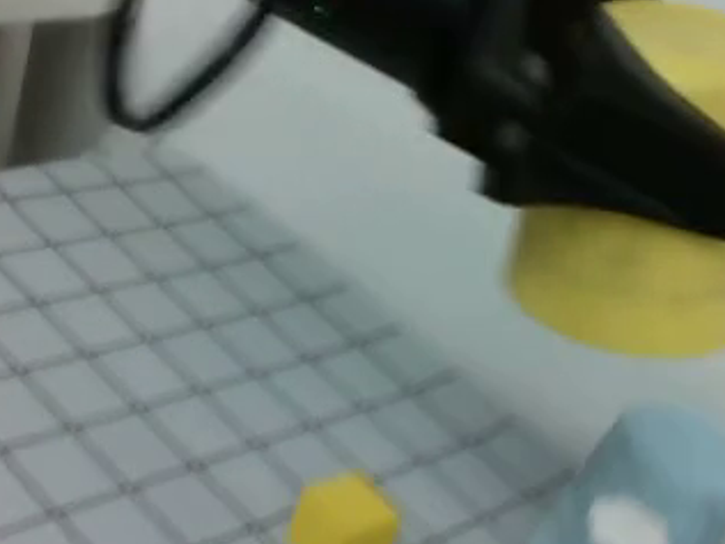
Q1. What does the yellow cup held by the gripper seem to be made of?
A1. Plastic, by the look of it

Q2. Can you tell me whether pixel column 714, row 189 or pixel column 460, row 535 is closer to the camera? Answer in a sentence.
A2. Comparing how far pixel column 714, row 189 and pixel column 460, row 535 are from the camera, the nearer is pixel column 714, row 189.

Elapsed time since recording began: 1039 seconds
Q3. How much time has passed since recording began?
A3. 1039 seconds

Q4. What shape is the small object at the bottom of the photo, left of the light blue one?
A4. Roughly a cube

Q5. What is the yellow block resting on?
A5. The yellow block is on the white surface with a grid of grey lines.

